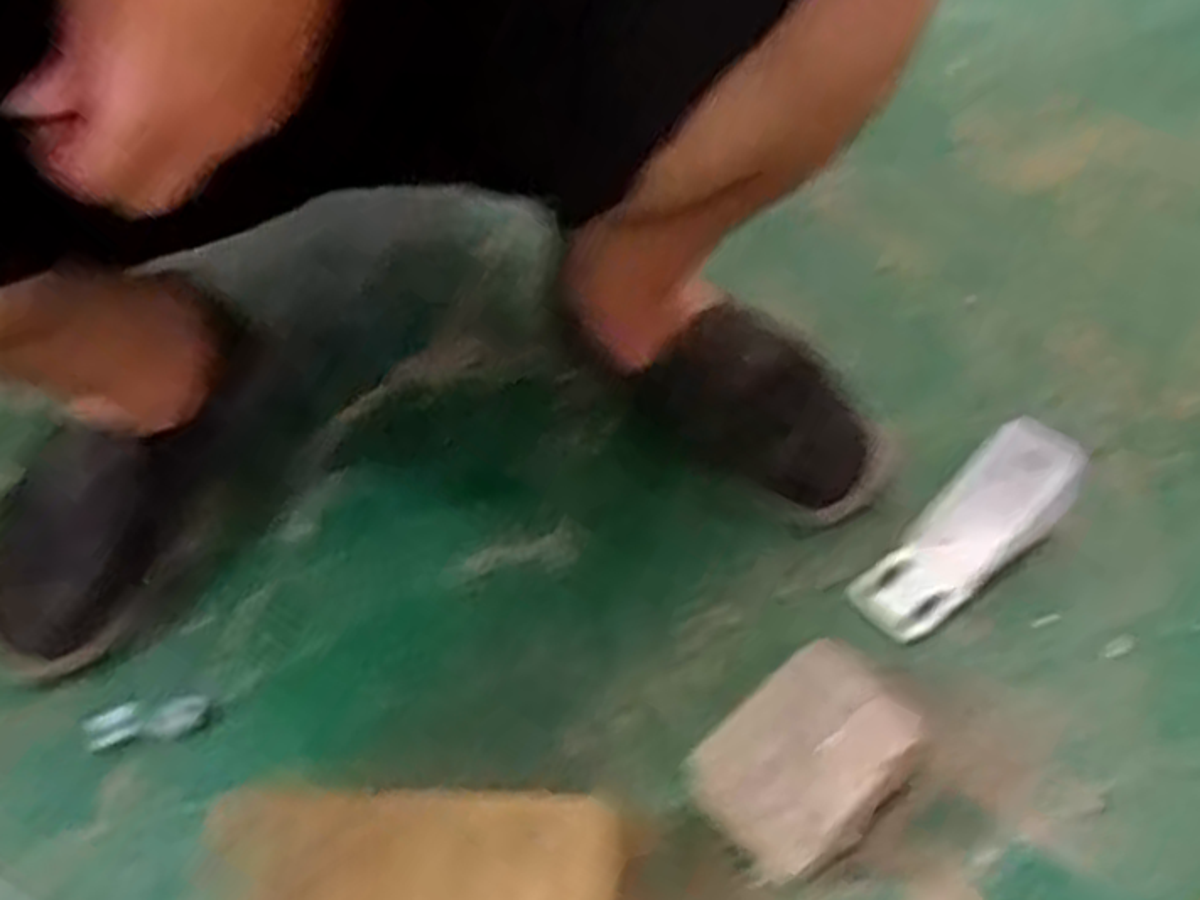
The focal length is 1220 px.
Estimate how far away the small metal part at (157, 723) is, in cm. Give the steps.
Edges: (82, 732), (217, 710)
True span ≈ 7.5 cm
Span in the image = √((217 - 82)² + (732 - 710)²) = 137 px
Depth = focal length · true span / span in the image = 1220 · 7.5 / 137 = 66.8 cm
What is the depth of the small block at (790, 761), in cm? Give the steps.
Edges: (730, 840), (891, 685)
True span ≈ 11.5 cm
Span in the image = √((891 - 730)² + (840 - 685)²) = 223 px
Depth = focal length · true span / span in the image = 1220 · 11.5 / 223 = 62.9 cm
